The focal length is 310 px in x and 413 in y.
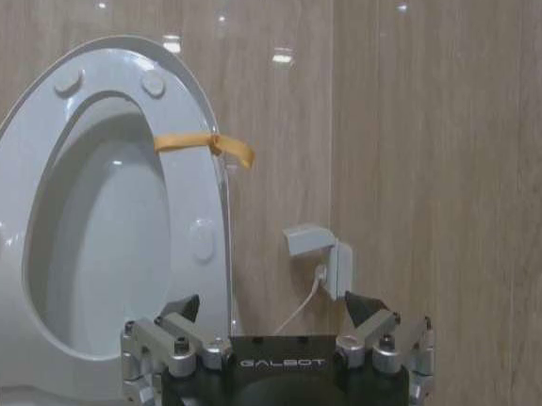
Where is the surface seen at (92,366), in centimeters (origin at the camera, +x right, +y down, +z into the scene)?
(-23.5, 16.2, 38.5)

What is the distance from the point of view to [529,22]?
0.322 metres

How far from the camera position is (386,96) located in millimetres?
604

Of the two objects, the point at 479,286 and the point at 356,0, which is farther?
the point at 356,0

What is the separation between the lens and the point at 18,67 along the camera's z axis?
719 millimetres

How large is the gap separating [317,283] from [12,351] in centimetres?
59.4

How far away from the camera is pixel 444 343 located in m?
0.445

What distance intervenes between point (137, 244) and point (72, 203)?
109mm

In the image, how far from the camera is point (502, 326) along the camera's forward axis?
351mm

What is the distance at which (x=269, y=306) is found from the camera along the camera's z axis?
0.772 m

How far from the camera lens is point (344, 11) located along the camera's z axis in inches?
32.15

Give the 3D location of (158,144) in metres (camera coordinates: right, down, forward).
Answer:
(-0.171, -0.067, 0.455)

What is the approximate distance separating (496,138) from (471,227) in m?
0.088

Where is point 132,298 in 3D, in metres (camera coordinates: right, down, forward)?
(-0.226, 0.116, 0.483)

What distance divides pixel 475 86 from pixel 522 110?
7.2cm

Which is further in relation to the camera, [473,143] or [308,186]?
[308,186]

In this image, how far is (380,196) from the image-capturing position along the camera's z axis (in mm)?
630

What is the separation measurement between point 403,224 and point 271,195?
340 millimetres

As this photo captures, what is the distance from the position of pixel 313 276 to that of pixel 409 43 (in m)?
0.450

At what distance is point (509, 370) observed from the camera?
34.2 cm

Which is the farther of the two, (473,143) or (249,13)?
(249,13)
